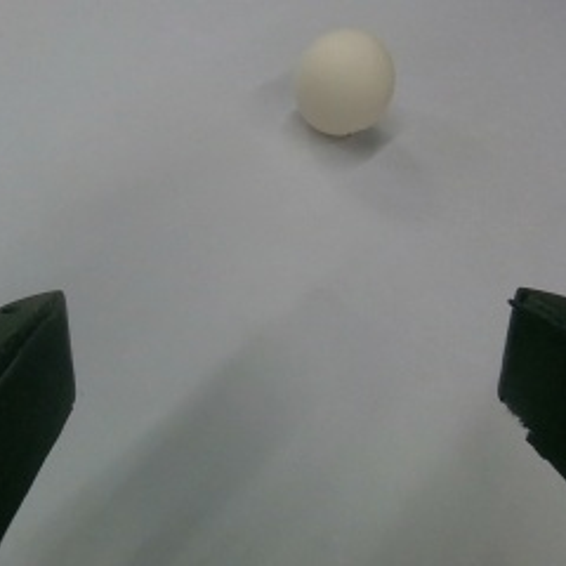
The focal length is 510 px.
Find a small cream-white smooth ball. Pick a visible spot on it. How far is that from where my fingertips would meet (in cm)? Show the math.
Where the fingertips would meet: pixel (279, 317), depth ≈ 11.4 cm
Small cream-white smooth ball: pixel (345, 83), depth ≈ 19.0 cm
Ahead = object depth - fingertip depth = 19.0 - 11.4 = 7.6 cm
Right of the fingertips ≈ 3.1 cm
Down from the fingertips ≈ -8.2 cm
Total distance = √(ahead² + right² + down²) = √(7.6² + 3.1² + (-8.2)²) = 11.6 cm
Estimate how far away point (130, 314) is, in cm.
16.3
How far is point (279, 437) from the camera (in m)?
0.145
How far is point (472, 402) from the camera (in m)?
0.156
